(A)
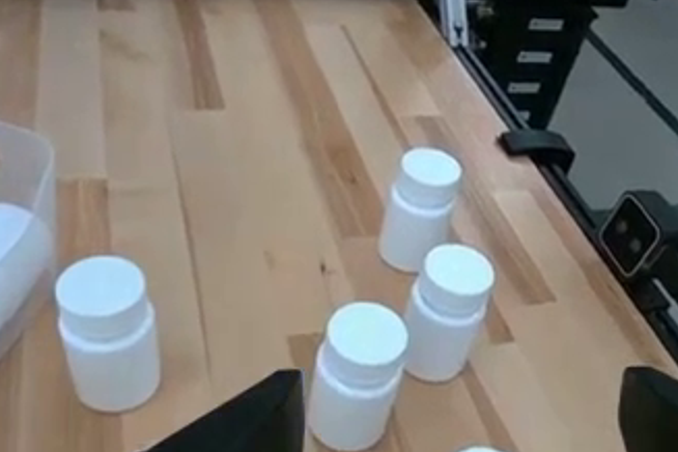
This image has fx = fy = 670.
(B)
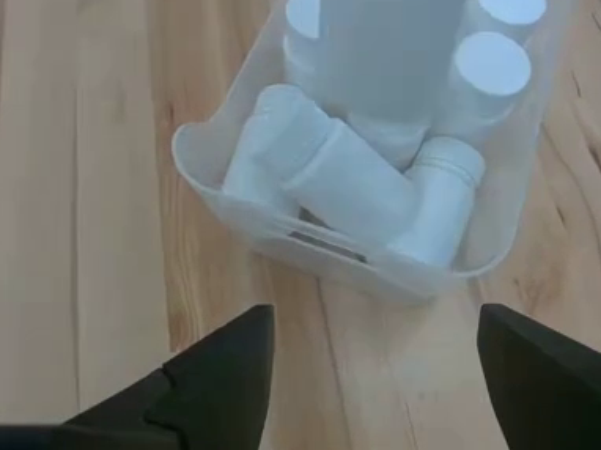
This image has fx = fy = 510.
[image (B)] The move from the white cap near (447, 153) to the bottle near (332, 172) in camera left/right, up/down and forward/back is 5.6 cm to the left, 1.4 cm down and 3.6 cm back.
